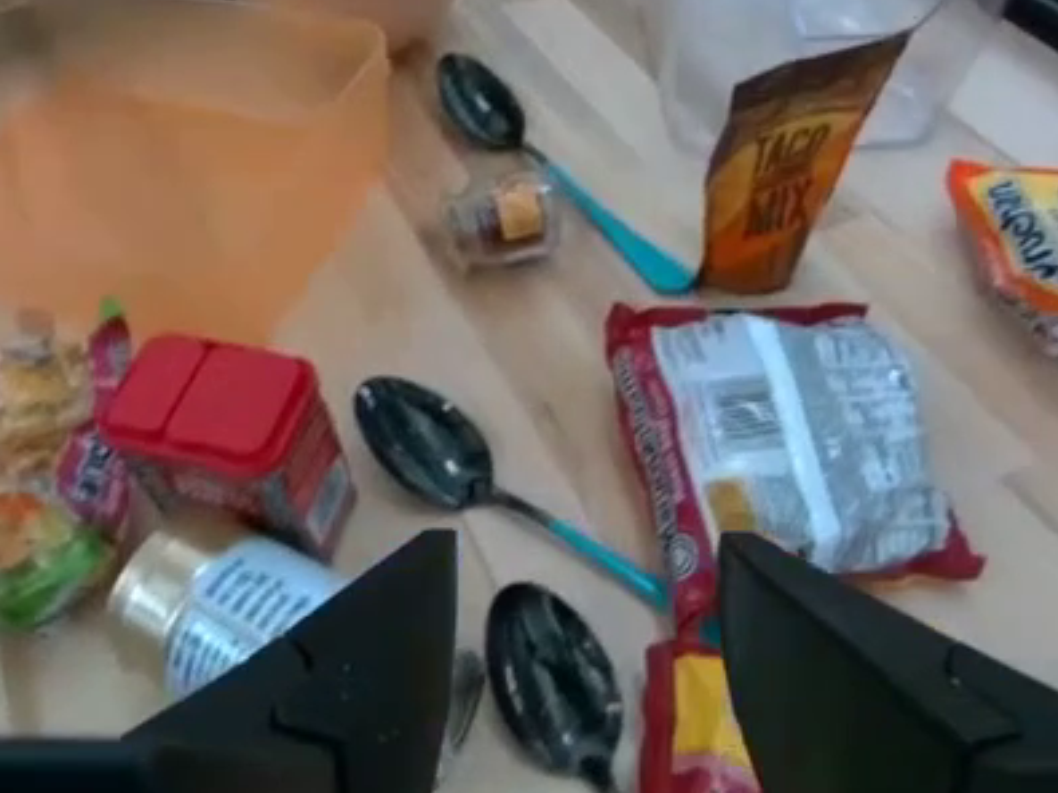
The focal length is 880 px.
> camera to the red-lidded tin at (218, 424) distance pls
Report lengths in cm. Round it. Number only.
28
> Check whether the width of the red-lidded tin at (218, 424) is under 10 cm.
Yes
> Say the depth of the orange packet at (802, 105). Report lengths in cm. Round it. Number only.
33
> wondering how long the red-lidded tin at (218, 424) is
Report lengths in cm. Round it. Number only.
8
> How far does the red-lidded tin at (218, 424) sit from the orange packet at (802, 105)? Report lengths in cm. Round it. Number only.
24
